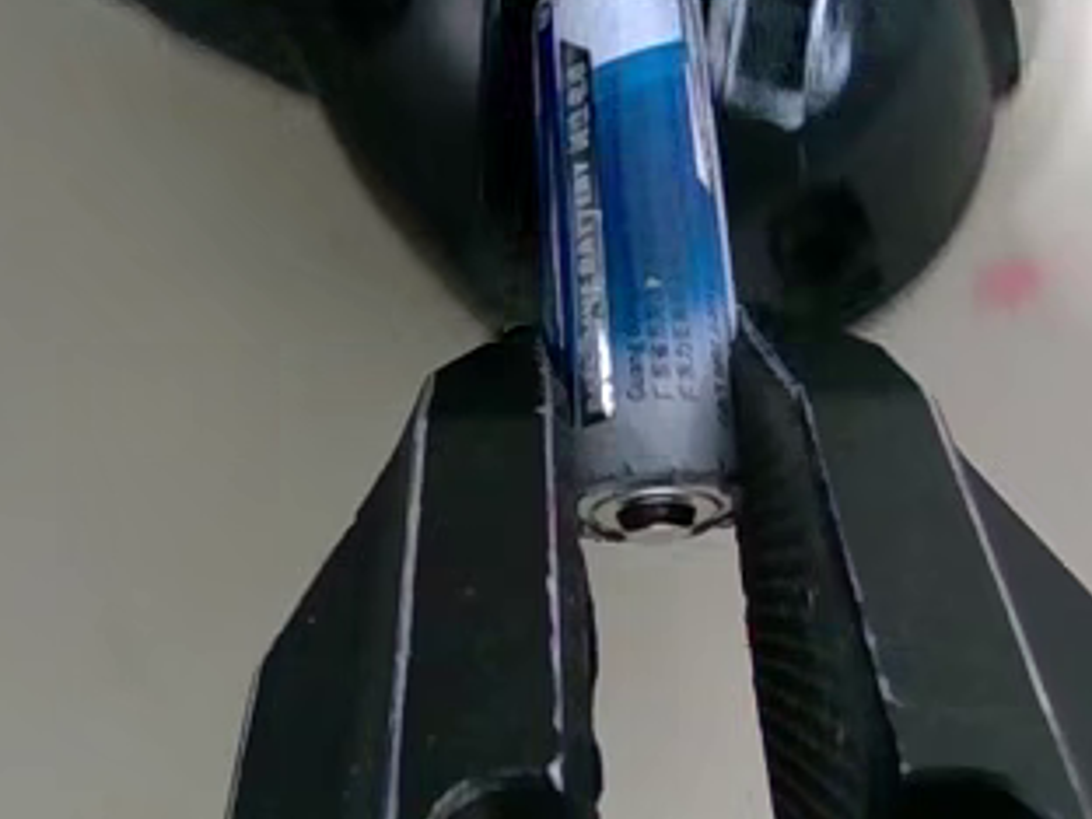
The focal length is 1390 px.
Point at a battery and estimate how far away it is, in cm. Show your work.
Position in the image: (638, 302)
Edge pixels: (542, 233), (723, 213)
Size in pixels = √((723 - 542)² + (233 - 213)²) = 182 px
Physical size ≈ 1.3 cm
Depth = focal length × physical size / size in pixels = 1390 × 1.3 / 182 = 9.9 cm
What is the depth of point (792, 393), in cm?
8.1
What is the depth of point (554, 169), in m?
0.10
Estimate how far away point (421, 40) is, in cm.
11.3
